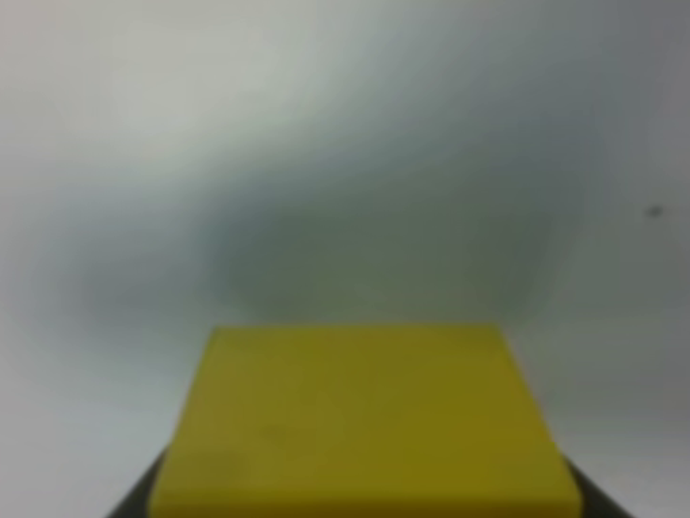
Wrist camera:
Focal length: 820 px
pixel (233,155) depth value - 12.8 cm
pixel (258,304) observed depth - 13.8 cm
distance camera to pixel (140,288) - 13.8 cm
